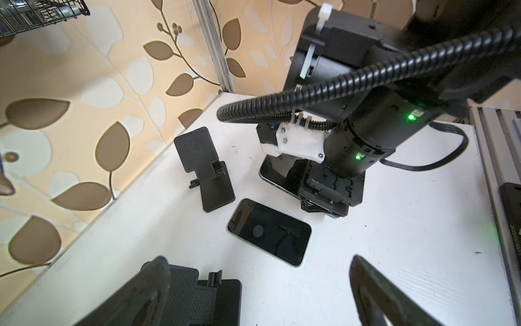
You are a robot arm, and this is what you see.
In the real world, the longest dimension of the phone seen at x=266, y=228 is about 0.145 m.
The image puts the phone seen at x=266, y=228 at a depth of 0.334 m.
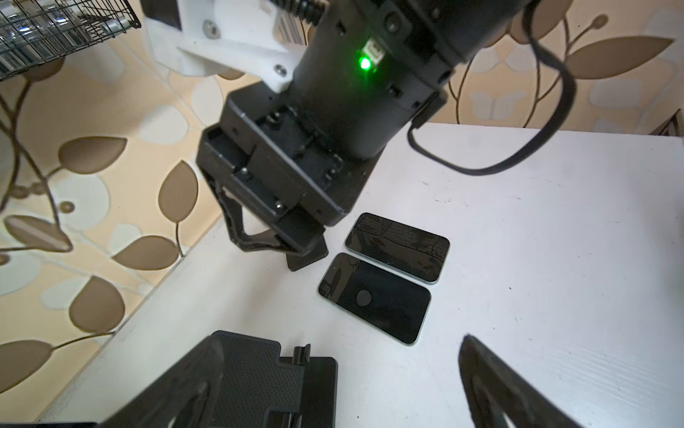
The image puts the phone seen at x=390, y=302 at a depth of 0.314 m.
